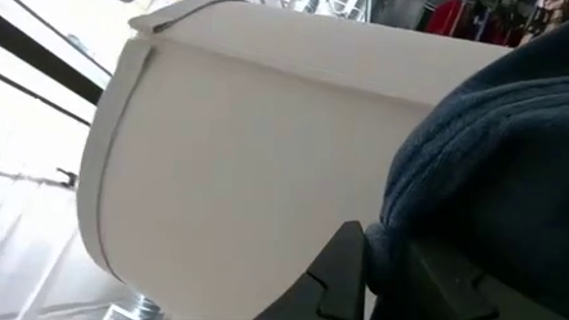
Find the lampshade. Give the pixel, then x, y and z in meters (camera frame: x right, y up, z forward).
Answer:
[260, 163], at (-0.011, -0.002, 0.195)

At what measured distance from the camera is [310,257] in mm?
183

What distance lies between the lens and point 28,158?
240.1 cm

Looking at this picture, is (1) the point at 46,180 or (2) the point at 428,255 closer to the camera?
(2) the point at 428,255

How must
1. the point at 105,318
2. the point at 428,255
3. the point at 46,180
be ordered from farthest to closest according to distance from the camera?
the point at 105,318
the point at 46,180
the point at 428,255

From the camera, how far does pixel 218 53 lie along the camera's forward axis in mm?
203

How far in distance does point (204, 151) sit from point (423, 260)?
145 millimetres

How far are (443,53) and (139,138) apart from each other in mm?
152

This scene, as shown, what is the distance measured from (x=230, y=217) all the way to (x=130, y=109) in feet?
0.24

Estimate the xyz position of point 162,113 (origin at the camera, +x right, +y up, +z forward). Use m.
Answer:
(-0.058, 0.022, 0.209)

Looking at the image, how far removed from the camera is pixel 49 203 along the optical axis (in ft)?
8.70

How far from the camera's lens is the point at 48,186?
8.522ft

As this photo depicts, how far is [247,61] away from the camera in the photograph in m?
0.20

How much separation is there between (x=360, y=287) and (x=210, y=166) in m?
0.15

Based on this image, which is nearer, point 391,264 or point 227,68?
point 391,264

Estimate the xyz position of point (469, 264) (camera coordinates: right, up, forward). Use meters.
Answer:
(0.035, -0.020, 0.074)

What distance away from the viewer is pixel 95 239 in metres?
0.23

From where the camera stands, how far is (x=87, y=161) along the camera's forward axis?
0.23m
